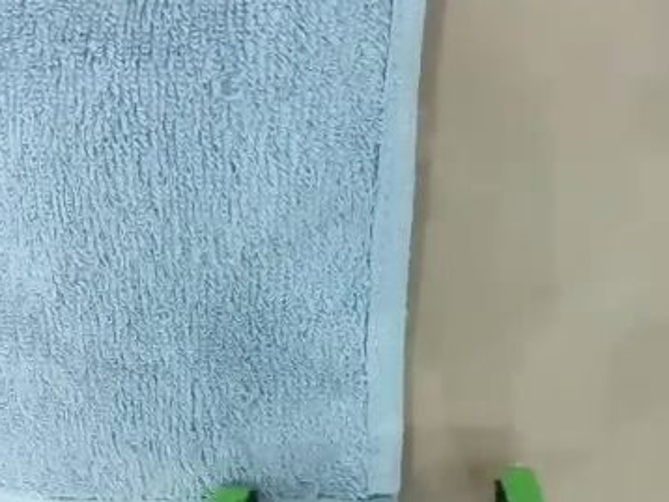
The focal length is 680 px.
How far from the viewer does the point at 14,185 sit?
0.131 m

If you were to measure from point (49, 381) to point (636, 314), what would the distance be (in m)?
0.132

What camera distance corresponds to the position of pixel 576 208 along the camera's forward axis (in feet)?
0.455

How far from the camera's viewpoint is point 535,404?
0.479 feet

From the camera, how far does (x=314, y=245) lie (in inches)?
5.40

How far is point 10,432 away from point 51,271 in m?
0.040

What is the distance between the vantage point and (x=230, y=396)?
141mm

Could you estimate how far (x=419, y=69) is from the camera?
13.2 centimetres

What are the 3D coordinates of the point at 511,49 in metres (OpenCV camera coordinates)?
(0.035, -0.042, 0.132)

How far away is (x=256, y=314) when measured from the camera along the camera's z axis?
13.9cm

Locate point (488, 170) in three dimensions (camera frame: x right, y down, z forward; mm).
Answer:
(31, -17, 136)

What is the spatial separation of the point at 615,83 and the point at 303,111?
0.066m

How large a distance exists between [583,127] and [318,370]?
0.251 feet

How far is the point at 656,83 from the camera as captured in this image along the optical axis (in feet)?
0.441

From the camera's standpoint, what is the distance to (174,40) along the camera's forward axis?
128mm

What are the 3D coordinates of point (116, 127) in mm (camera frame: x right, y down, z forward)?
(-44, -25, 131)

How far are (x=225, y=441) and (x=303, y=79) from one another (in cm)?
7.8

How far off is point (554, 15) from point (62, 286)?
0.117 m
